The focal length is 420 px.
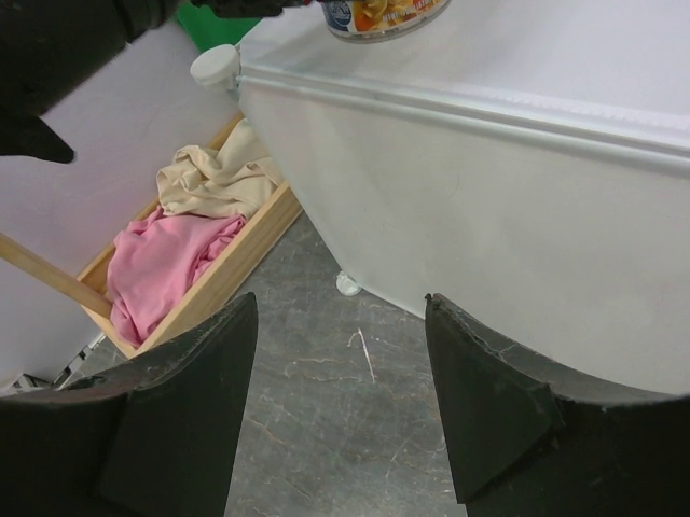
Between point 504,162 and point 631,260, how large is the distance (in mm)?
76

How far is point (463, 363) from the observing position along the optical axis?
0.337ft

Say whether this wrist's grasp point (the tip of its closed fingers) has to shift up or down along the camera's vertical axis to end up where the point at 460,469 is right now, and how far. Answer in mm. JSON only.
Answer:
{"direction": "down", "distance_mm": 36}

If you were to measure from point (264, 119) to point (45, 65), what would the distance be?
189mm

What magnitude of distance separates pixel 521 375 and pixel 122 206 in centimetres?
71.6

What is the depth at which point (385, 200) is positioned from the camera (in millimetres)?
299

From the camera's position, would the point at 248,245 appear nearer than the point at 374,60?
No

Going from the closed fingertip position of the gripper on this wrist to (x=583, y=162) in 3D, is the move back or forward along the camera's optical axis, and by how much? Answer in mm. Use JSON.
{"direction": "forward", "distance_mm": 20}

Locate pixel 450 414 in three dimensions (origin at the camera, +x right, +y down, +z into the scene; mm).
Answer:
(29, 43, 117)

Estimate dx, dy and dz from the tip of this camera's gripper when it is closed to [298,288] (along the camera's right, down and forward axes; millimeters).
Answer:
(-60, 21, 410)

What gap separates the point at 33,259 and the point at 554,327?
0.545 metres

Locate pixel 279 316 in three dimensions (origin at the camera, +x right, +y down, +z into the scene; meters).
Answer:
(-0.084, 0.073, 0.545)

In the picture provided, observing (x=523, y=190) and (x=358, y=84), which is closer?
(x=523, y=190)

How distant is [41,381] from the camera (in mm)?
655

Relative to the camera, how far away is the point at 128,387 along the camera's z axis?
7.2cm

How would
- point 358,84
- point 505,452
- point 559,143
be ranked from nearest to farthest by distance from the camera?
point 505,452 < point 559,143 < point 358,84

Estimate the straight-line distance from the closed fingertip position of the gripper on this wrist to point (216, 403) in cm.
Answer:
5.9

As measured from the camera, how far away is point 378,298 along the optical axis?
1.672ft

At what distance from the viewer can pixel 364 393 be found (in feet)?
1.481

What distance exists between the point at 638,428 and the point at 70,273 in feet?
2.482

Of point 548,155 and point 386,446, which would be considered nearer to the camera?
point 548,155

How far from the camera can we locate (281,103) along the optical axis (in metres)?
0.277

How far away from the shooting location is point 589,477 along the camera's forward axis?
56 mm

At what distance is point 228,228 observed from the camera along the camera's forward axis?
1.925 ft

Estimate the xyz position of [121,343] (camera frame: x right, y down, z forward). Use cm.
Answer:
(-28.8, 10.7, 53.9)

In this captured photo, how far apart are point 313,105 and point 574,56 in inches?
5.54

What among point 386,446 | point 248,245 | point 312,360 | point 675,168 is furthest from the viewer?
point 248,245
